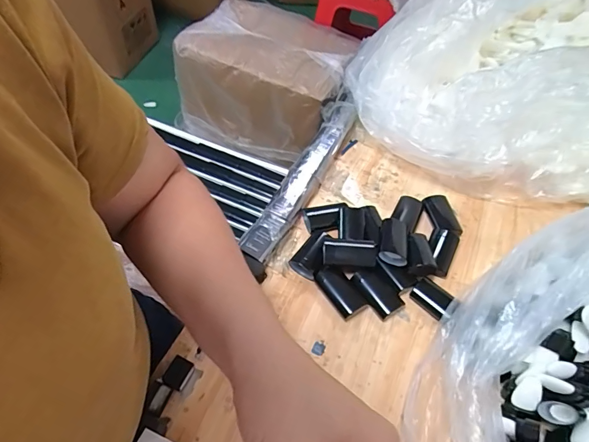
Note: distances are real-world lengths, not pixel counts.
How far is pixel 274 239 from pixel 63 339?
29.6cm

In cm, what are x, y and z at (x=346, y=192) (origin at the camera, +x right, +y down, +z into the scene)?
(7.1, -3.9, 54.7)

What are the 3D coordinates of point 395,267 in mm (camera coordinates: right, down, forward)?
(116, 54, 460)

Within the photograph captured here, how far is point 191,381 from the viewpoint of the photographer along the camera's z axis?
38.6 cm

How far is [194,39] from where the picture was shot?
49.60 inches

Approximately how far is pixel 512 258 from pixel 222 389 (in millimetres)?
323

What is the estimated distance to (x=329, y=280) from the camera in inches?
17.73

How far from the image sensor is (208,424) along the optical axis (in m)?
0.36

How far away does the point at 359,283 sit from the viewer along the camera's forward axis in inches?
17.79

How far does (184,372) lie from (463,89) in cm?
42.9

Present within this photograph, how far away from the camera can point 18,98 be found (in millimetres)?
188

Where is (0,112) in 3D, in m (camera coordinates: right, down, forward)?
(-0.130, -0.048, 0.177)

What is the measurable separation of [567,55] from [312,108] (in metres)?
0.75

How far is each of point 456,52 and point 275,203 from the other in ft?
1.15

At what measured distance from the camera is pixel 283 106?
122.7 centimetres

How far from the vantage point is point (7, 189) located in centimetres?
17.1

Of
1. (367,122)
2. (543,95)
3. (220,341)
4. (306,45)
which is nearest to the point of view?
(220,341)

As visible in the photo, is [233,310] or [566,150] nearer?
[233,310]

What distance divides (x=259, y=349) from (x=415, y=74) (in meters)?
0.54

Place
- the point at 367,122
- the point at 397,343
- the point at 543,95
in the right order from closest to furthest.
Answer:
the point at 397,343, the point at 543,95, the point at 367,122

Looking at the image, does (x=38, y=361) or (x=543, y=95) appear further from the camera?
(x=543, y=95)

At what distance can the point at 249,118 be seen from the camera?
1.35m

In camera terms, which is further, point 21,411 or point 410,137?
point 410,137
